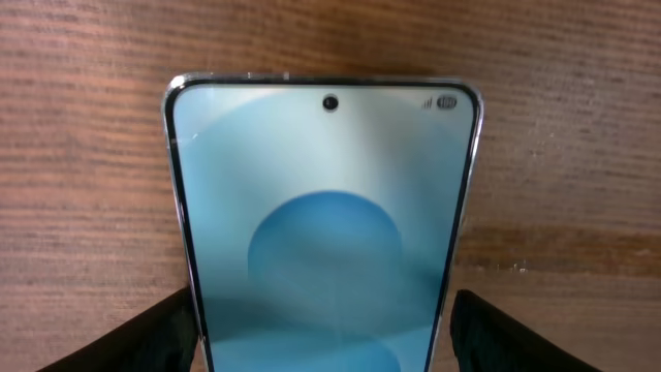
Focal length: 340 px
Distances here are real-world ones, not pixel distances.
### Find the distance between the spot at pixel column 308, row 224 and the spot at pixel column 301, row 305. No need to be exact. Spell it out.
One inch.

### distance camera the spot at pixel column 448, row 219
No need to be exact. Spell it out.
Three inches.

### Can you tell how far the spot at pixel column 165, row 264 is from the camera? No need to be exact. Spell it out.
Four inches.

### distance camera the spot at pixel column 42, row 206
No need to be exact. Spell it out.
Three inches.

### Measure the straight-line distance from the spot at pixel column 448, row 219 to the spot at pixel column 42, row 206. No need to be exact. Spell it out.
Four inches.

